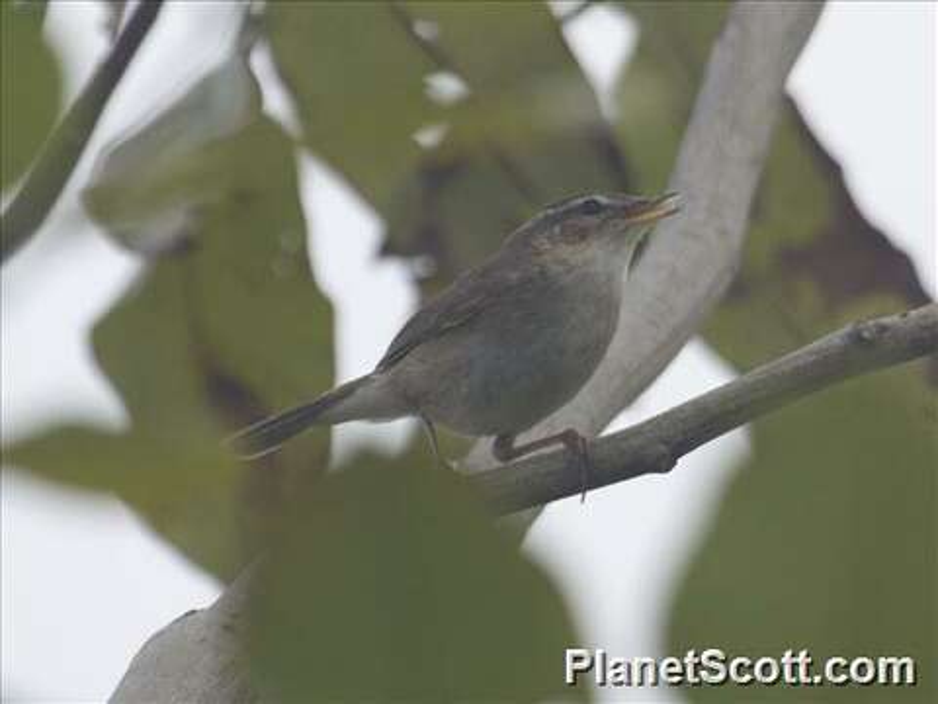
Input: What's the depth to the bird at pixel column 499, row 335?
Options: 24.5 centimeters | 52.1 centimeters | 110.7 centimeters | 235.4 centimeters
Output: 52.1 centimeters
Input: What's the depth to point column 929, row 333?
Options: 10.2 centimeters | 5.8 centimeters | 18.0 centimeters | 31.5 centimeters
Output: 31.5 centimeters
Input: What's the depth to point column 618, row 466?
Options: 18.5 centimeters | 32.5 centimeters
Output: 32.5 centimeters
